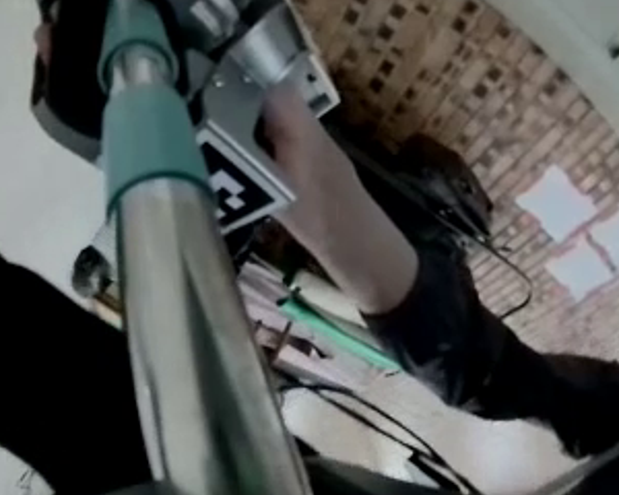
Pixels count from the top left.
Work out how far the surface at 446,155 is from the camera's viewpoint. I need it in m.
0.84 m
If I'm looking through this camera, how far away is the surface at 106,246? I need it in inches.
36 in
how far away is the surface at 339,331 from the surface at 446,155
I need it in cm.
66 cm
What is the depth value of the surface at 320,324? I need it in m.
1.07 m
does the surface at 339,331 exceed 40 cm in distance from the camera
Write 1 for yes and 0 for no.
1
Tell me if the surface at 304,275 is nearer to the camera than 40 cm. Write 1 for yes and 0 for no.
0
